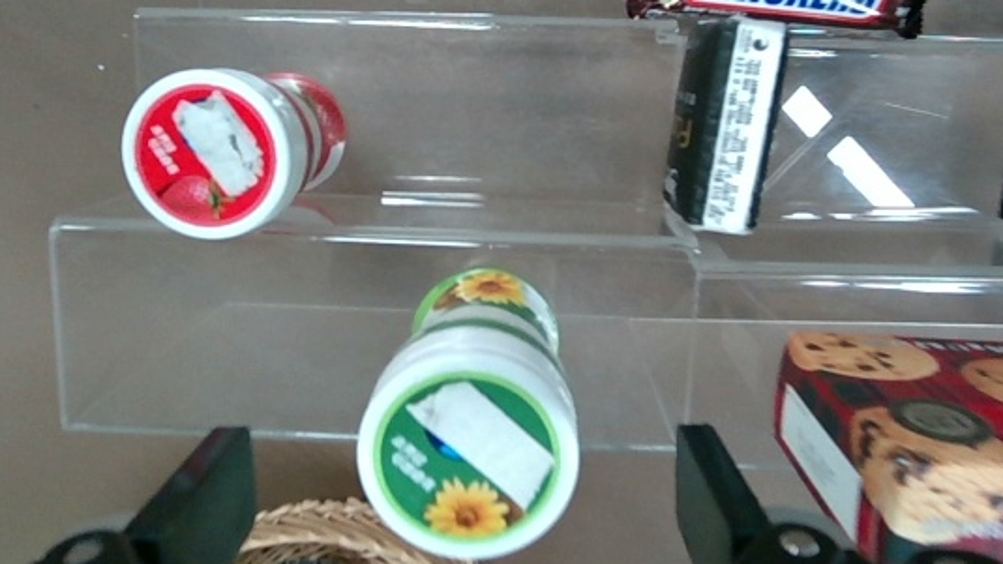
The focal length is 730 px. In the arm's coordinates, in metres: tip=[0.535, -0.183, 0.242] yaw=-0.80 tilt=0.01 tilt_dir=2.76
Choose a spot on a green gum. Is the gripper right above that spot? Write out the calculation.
Green gum: pixel (473, 430)
Spot straight below the gripper: (473, 396)
Error right in the picture: about 0.000 m
Error up in the picture: about -0.008 m
Picture right, in the arm's axes = (cos(yaw), sin(yaw)) = (cos(-0.80), sin(-0.80)) = (0.697, -0.717)
Picture up, in the arm's axes = (-sin(yaw), cos(yaw)) = (0.717, 0.697)
Move = error right * picture right + error up * picture up = 0.000 * (0.697, -0.717) + (-0.008) * (0.717, 0.697) = (-0.006, -0.006) m
Goal = tip + move = (0.535, -0.183) + (-0.006, -0.006) = (0.529, -0.189) m
Distance to move = sqrt((-0.006)^2 + (-0.006)^2) = 0.008 m
Lined up (within 0.02 m)? 0.008 < 0.02, so yes
